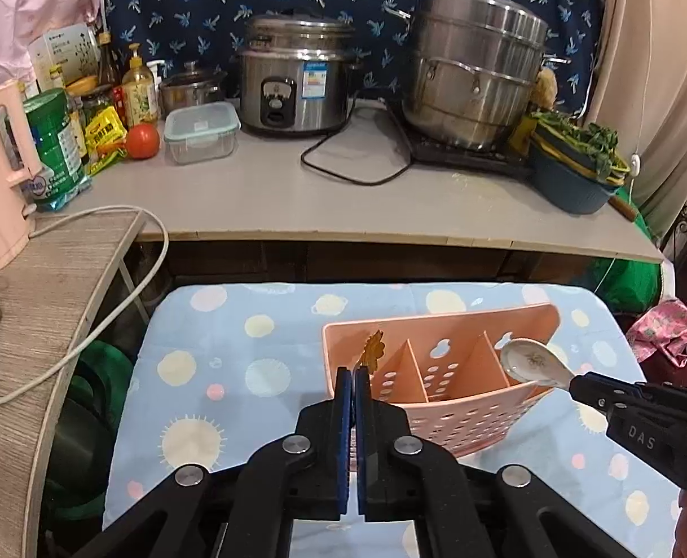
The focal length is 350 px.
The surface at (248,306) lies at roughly 16in from the camera.
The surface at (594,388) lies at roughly 7in from the camera.
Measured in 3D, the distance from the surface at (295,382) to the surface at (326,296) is 5in.
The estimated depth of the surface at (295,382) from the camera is 14in.
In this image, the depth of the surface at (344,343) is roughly 9in.
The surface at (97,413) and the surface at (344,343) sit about 20in from each other.
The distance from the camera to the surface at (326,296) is 17in.
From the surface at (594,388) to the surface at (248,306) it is 15in.
